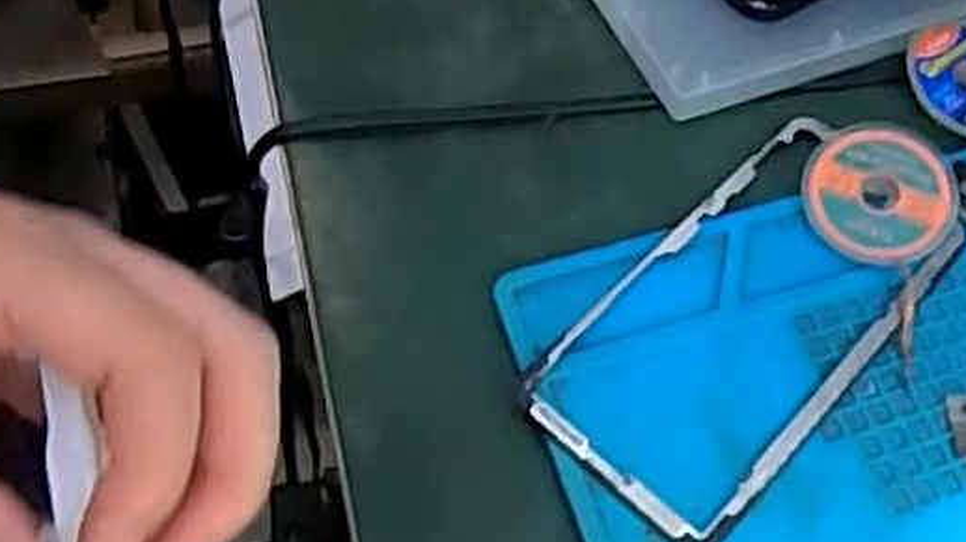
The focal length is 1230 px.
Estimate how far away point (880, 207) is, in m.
0.371
